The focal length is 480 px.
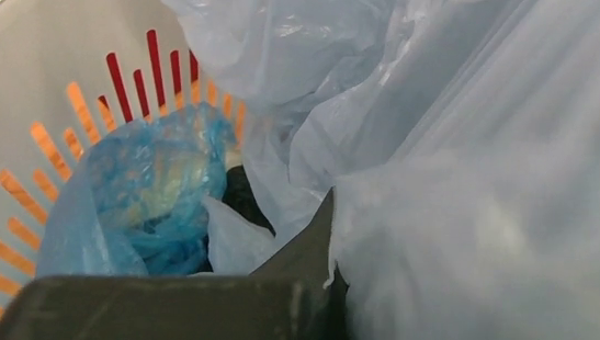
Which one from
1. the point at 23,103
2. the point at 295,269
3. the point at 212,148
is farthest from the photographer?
the point at 212,148

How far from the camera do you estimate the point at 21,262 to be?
10.02 inches

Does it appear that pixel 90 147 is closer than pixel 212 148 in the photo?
Yes

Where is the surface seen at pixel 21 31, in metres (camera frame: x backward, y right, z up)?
(-0.201, -0.112, 0.057)

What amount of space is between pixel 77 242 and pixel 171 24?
0.134m

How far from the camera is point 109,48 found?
0.256m

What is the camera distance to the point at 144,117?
32.0 cm

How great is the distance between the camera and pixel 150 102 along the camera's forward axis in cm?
32.1

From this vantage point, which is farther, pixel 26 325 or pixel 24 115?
pixel 24 115

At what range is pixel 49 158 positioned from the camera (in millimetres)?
260

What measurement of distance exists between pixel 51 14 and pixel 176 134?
0.435ft

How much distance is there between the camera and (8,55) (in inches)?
7.90

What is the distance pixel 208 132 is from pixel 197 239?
79 mm

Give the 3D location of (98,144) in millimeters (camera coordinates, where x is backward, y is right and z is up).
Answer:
(-269, -108, 14)

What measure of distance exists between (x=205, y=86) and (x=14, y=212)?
14.8 cm

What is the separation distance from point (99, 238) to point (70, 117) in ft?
0.257

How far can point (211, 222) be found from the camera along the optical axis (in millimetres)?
364

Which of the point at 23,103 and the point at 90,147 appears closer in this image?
the point at 23,103

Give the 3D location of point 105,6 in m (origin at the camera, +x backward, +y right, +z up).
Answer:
(-0.234, -0.093, 0.079)

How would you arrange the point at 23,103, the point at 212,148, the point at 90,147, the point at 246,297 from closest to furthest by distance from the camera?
the point at 246,297, the point at 23,103, the point at 90,147, the point at 212,148

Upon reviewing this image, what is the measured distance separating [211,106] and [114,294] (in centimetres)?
33.2

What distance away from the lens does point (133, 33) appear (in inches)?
10.32

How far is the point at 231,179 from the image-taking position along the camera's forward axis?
404 millimetres
